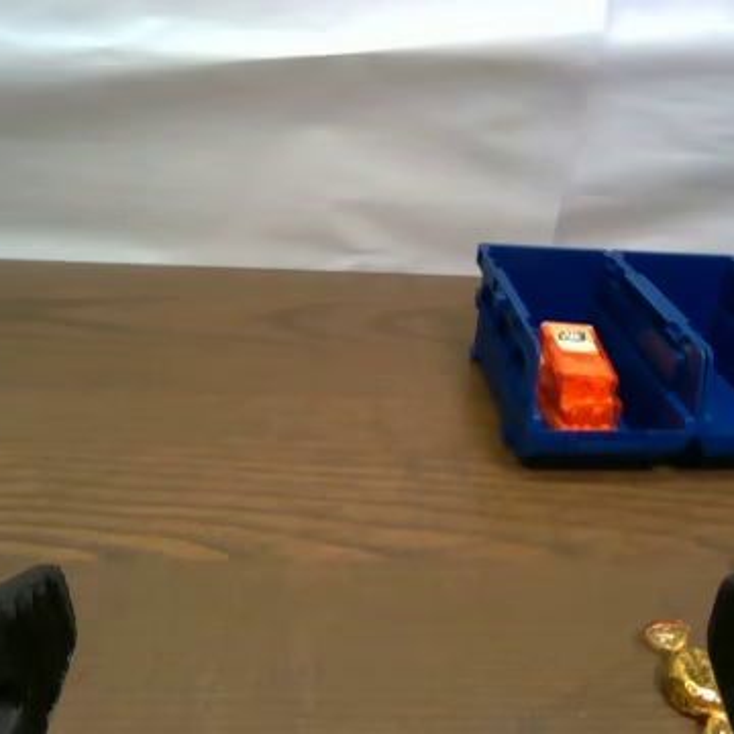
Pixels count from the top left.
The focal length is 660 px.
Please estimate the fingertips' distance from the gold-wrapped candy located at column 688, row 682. 235 millimetres, roughly.
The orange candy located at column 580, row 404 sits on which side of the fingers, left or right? Going by the photo, right.
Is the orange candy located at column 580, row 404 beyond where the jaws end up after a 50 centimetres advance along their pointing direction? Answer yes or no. No.
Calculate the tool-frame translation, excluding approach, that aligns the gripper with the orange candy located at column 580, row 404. Shift 106 millimetres right and 127 millimetres down.
